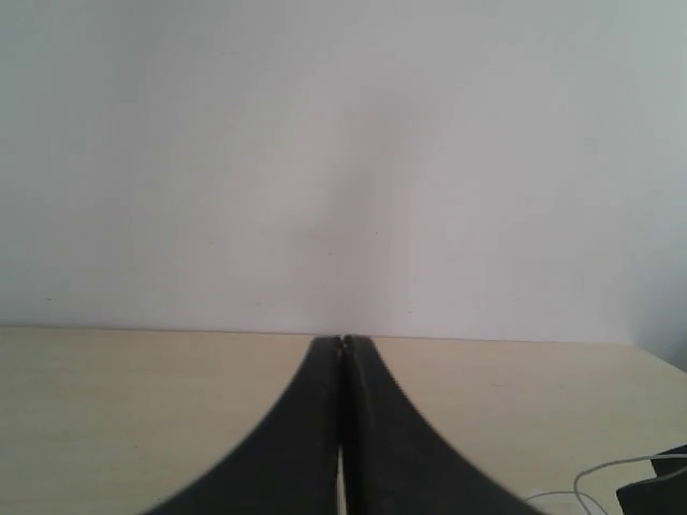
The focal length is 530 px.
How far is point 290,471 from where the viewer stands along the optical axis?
0.220ft

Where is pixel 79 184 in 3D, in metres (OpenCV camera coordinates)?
(-0.290, -0.055, 0.592)

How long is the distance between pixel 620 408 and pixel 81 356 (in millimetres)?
709

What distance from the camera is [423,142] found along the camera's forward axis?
2.427ft

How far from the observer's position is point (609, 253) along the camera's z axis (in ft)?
3.14

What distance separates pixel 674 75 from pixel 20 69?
934 mm

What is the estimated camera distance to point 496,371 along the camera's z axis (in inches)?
30.88

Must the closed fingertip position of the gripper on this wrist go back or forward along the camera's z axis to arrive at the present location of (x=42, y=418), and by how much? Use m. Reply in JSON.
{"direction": "forward", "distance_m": 0.349}

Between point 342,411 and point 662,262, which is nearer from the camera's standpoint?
point 342,411

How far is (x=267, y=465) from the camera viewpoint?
69mm

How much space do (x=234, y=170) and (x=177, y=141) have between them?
0.07m

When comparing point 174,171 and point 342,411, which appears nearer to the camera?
point 342,411

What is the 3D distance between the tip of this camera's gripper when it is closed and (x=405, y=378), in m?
0.60

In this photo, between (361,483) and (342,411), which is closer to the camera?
(361,483)

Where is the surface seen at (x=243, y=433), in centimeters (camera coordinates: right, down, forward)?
(-9.4, 19.2, 50.8)

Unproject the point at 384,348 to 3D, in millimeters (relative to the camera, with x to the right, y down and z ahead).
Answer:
(64, 169, 780)

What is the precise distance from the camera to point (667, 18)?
82.8cm

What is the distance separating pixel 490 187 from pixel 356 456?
0.77 meters

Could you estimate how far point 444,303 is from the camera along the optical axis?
0.85m

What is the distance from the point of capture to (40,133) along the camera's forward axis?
56.2cm

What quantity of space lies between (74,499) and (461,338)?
632 millimetres

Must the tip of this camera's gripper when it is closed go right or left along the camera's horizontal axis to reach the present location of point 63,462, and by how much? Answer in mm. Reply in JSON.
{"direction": "left", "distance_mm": 222}

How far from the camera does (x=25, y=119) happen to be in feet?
1.81

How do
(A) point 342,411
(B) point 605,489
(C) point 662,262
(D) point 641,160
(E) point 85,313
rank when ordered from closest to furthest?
(A) point 342,411 < (B) point 605,489 < (E) point 85,313 < (D) point 641,160 < (C) point 662,262

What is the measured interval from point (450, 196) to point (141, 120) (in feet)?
1.44

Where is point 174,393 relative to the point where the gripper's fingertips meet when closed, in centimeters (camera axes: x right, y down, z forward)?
(-17.4, 13.3, 42.9)

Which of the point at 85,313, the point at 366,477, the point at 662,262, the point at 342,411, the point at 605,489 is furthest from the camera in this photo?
the point at 662,262
